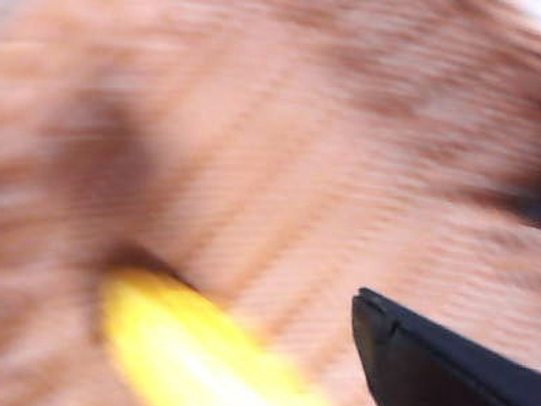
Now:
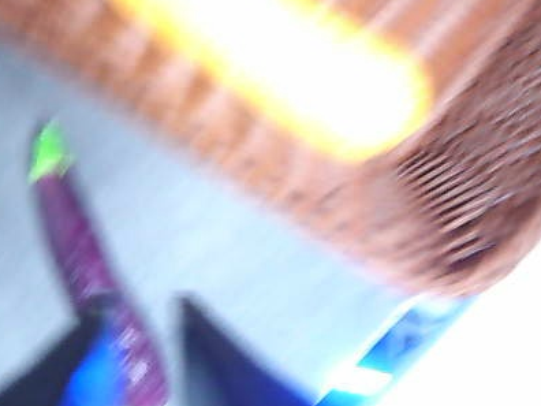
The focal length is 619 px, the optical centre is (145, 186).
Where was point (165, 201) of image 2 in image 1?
out of view
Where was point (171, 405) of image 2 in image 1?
out of view
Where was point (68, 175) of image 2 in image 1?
out of view
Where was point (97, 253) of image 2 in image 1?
out of view
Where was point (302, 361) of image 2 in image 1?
out of view
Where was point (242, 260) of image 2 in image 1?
out of view
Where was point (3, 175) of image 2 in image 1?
out of view
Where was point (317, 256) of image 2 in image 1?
out of view
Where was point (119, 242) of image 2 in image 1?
out of view
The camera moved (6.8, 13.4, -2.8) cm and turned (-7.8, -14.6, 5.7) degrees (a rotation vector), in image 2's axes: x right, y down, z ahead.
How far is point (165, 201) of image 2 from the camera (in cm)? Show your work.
Match in image 1: out of view, so can't triangulate
Depth by eye: about 37.2 cm
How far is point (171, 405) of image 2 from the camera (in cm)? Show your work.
Match in image 1: out of view, so can't triangulate
Depth by eye: about 35.5 cm
